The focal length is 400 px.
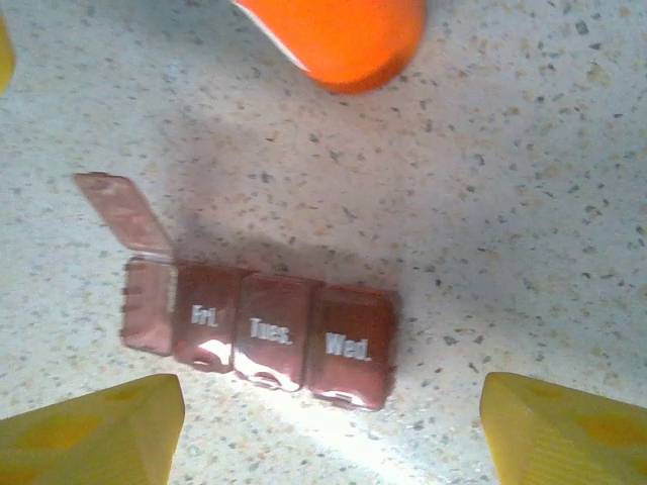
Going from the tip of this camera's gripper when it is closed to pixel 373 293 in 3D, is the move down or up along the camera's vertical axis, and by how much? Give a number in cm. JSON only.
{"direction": "up", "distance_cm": 1.9}

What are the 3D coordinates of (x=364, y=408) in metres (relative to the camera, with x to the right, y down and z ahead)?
(0.013, 0.054, 0.132)

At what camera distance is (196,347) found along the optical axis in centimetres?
15.2

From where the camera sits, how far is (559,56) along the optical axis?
0.131 metres

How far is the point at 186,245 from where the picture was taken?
18.0cm

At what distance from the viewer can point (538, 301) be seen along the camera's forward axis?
13.2cm

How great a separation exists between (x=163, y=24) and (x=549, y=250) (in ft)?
0.634

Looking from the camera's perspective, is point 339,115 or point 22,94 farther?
point 22,94

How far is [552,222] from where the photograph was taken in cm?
13.1

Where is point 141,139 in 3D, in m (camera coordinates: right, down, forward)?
(-0.089, -0.051, 0.190)

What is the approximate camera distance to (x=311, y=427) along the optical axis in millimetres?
159

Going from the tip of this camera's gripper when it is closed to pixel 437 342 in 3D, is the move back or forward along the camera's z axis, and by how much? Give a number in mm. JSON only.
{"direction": "forward", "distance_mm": 50}

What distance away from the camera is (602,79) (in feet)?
0.415

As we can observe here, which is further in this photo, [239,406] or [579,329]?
[239,406]

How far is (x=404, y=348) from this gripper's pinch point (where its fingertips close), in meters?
0.061

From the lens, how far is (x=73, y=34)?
206mm

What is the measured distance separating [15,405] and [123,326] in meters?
0.116

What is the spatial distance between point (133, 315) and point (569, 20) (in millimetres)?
194

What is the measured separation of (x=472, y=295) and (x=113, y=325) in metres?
0.167

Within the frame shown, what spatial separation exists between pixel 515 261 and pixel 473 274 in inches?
0.56

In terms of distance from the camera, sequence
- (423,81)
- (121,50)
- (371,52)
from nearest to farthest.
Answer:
(371,52) → (423,81) → (121,50)

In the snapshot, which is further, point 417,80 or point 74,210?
point 74,210

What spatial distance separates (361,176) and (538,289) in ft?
0.243

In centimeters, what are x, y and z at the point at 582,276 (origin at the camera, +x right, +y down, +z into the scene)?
(8.4, 1.0, 12.8)

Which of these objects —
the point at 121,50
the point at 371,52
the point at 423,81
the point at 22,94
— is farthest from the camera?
the point at 22,94

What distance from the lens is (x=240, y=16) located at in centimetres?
17.2

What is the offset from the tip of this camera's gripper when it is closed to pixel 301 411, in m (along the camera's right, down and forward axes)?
(-0.011, 0.032, 0.067)
